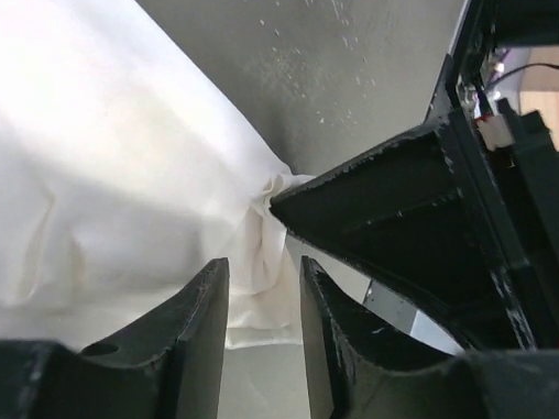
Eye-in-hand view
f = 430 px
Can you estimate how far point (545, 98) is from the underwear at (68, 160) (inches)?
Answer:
25.7 in.
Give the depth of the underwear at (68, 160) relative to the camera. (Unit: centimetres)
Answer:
11.6 cm.
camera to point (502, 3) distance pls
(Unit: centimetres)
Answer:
37.4 cm.
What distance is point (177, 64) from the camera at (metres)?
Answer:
0.140 m.
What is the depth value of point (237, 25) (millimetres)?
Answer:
158 mm.
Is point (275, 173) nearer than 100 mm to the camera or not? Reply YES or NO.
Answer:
NO.
